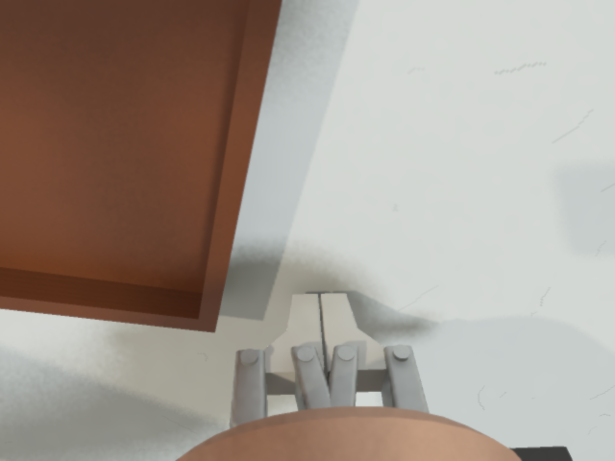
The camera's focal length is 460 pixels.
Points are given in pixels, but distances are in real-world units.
As the crow flies, point (147, 231) to point (37, 254) is 3.3 cm.
The actual distance between point (37, 59) and point (536, 435) is close to 25.1 cm.
In the depth comparison of point (257, 110) and point (37, 254), the closer one is point (257, 110).
The depth of point (332, 146) is 11.5 cm.
Relative to the camera, point (147, 231) sits at a depth of 12.6 cm.
Of point (536, 435) and point (445, 67), the camera is farther from point (536, 435).
A string stretched from point (445, 67) to point (332, 146) would measure 3.1 cm.
